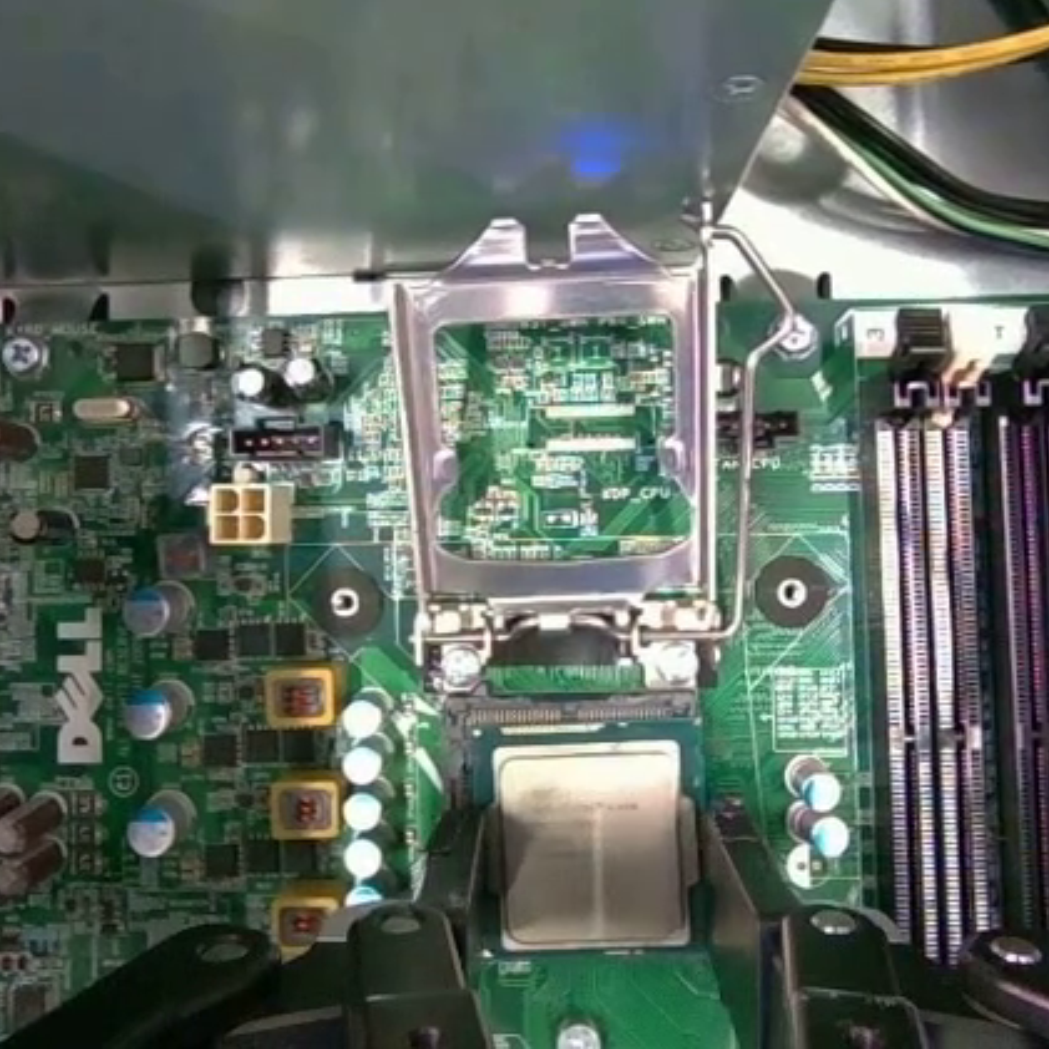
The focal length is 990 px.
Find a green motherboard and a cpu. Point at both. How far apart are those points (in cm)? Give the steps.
Green motherboard: pixel (118, 586), depth ≈ 16.9 cm
Cpu: pixel (599, 843), depth ≈ 15.8 cm
Gap across the image ≈ 9.1 cm
Depth gap = 16.9 - 15.8 = 1.1 cm
Total distance = √(gap across the image² + depth gap²) = √(9.1² + 1.1²) = 9.2 cm
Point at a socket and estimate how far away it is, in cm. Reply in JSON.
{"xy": [569, 713], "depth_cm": 16.2}
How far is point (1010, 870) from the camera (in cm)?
15.8
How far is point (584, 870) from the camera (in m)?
0.158
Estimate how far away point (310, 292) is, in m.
0.177
